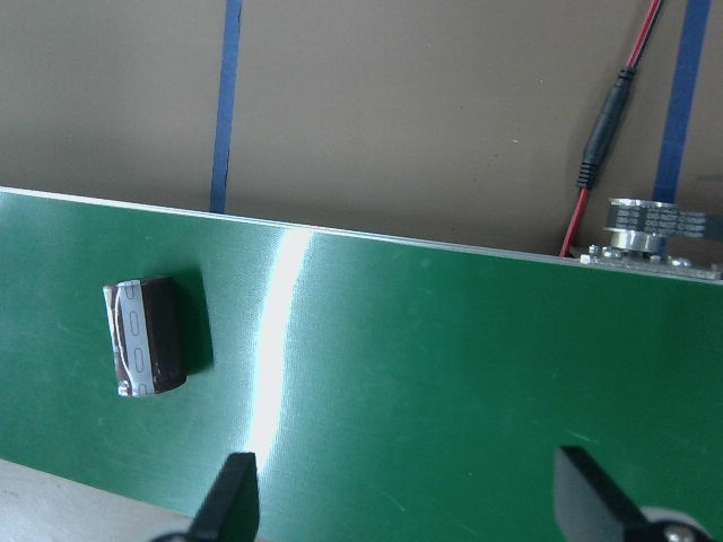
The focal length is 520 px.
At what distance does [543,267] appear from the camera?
0.21 m

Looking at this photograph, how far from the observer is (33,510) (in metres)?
0.39

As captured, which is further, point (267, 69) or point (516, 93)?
point (267, 69)

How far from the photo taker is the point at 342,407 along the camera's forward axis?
240 mm

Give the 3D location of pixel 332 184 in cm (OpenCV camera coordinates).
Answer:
(-2.1, -4.8, 29.9)

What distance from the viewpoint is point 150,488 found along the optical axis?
0.875ft

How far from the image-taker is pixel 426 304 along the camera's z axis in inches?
8.90

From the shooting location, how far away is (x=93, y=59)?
13.22 inches

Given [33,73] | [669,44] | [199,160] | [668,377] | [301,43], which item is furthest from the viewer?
[33,73]

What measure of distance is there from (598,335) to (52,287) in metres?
0.27

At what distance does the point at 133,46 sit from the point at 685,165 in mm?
322

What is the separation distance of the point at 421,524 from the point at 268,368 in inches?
3.89

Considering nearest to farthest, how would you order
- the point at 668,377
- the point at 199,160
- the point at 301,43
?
the point at 668,377, the point at 301,43, the point at 199,160

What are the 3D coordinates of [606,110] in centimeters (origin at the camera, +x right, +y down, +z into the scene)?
(11.5, -7.6, 25.1)

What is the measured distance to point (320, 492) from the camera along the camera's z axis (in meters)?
0.24

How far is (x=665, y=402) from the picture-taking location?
20.3 centimetres

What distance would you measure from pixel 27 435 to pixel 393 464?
203mm

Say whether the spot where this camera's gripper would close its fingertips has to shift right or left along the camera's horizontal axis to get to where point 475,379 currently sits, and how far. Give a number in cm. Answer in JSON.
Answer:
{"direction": "right", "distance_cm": 3.5}

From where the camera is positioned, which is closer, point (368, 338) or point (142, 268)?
point (368, 338)

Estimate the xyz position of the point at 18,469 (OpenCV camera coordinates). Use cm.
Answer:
(-26.1, 15.1, 38.7)

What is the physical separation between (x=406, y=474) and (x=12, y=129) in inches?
13.65

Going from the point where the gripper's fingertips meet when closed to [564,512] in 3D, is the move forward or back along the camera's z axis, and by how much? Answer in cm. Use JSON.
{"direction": "back", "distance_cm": 1.8}

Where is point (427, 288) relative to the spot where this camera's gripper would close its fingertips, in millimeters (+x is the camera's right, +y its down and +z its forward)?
(15, -51, 66)

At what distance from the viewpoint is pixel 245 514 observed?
13.0 centimetres

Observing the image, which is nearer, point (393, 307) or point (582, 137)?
point (393, 307)

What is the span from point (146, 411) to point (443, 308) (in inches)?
6.34

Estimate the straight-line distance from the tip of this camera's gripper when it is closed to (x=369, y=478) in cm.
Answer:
8.7
